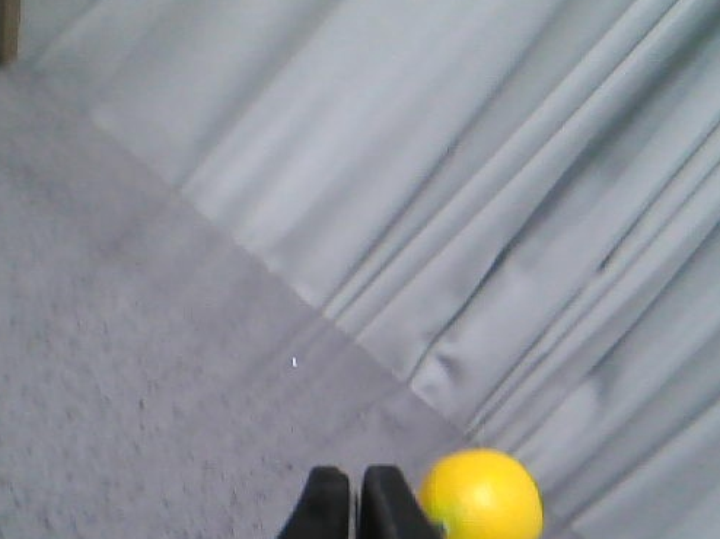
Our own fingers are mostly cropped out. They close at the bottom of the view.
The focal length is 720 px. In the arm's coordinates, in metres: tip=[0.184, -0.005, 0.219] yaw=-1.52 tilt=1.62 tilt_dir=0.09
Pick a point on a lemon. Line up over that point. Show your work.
Lemon: pixel (478, 496)
Going straight down, the gripper lands: below the image
Error right in the image ≈ 0.142 m
Error up in the image ≈ 0.223 m
Image right, in the arm's axes = (cos(yaw), sin(yaw)) = (cos(-1.52), sin(-1.52)) = (0.051, -0.999)
Image up, in the arm's axes = (-sin(yaw), cos(yaw)) = (0.999, 0.051)
Move = error right × image right + error up × image up = 0.142 × (0.051, -0.999) + 0.223 × (0.999, 0.051) = (0.230, -0.130) m
Goal = tip + move = (0.184, -0.005) + (0.230, -0.130) = (0.414, -0.135) m
Distance to move = √(0.230² + (-0.130)²) = 0.264 m
Lined up before the move (within 0.02 m)? 0.264 ≥ 0.02, so no
